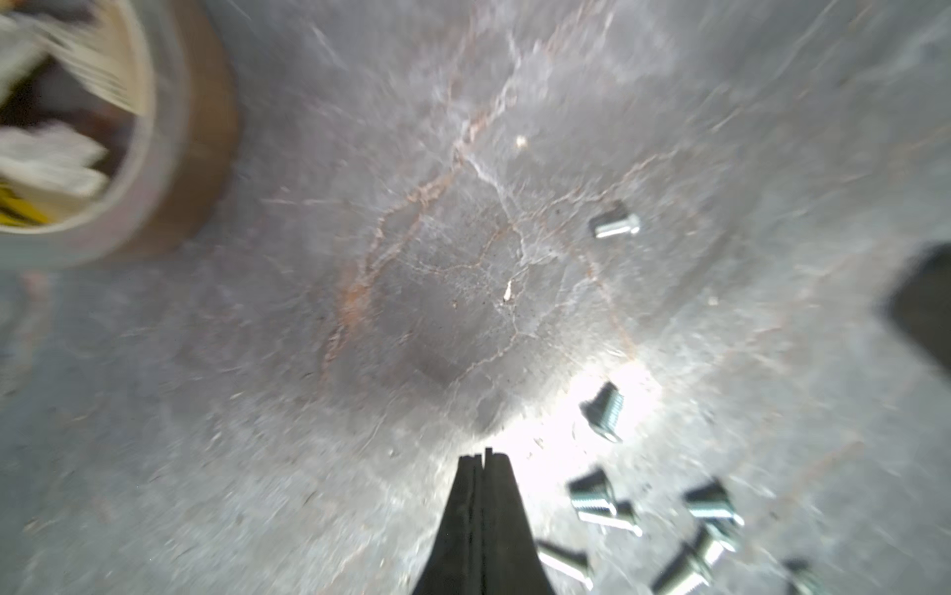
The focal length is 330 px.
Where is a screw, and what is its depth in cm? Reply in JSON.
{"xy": [625, 226], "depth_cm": 10.9}
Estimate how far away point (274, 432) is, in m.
0.122
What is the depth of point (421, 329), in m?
0.117
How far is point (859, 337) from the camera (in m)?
0.119
